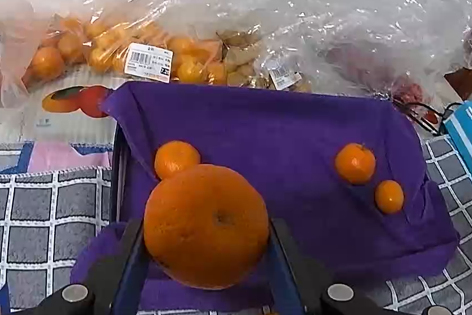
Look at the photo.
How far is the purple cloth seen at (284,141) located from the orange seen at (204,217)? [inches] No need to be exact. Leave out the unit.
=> 11
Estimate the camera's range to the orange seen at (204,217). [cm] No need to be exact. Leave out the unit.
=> 10
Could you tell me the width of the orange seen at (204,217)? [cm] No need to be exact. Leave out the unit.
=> 4
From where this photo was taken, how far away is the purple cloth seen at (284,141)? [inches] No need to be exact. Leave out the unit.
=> 14
